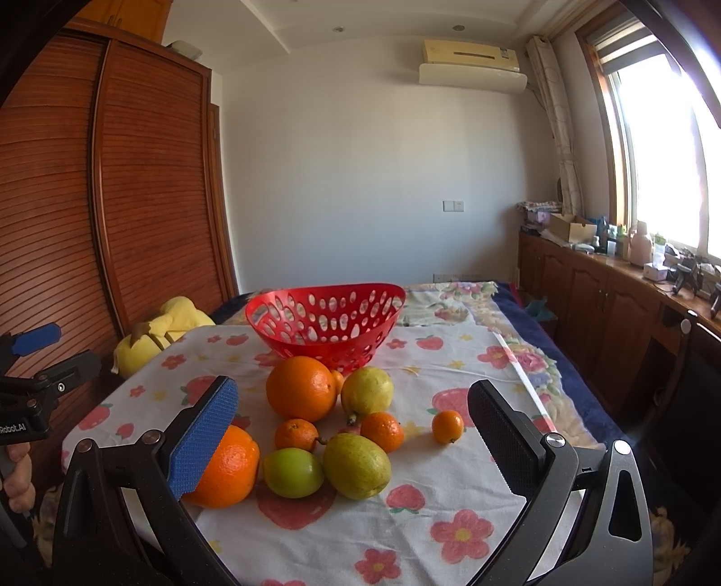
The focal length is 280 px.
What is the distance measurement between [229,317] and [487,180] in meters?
2.054

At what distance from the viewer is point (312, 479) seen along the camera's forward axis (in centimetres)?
20.0

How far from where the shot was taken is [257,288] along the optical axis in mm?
2492

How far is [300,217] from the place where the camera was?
2203 millimetres

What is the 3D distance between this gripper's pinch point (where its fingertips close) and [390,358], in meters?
0.322

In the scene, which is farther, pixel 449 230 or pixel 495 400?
pixel 449 230

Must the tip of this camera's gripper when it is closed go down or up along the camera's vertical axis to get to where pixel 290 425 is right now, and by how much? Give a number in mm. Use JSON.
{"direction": "down", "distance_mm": 92}

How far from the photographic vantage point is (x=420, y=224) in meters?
2.099

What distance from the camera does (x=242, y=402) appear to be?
1.146 feet

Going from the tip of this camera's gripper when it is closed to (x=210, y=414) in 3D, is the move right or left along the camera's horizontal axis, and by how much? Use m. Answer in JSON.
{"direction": "left", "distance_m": 0.051}

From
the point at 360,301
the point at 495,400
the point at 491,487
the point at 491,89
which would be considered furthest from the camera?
the point at 491,89

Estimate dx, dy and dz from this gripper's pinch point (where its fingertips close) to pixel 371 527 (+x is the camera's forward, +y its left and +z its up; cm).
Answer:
(4.8, -1.5, -15.9)

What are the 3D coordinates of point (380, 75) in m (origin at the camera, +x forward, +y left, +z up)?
(1.670, -0.216, 1.766)

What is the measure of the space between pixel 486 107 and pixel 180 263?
7.786 ft

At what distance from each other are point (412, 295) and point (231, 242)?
1.775 metres

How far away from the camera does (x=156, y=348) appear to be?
2.064ft

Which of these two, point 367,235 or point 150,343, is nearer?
point 150,343

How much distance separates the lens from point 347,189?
6.801 feet

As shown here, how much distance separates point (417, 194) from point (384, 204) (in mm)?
270

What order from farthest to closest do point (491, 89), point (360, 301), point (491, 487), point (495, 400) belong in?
point (491, 89)
point (360, 301)
point (491, 487)
point (495, 400)

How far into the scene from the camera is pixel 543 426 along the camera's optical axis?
243mm

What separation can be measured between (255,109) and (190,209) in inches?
56.30

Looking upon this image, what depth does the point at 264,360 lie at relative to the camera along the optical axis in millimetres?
456

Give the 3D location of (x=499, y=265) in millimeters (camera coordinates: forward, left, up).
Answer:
(2116, -1241, 281)

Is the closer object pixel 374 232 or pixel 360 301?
pixel 360 301

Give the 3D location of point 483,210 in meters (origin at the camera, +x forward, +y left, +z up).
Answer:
(1.975, -1.051, 0.707)

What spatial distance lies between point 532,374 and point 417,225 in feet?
5.317
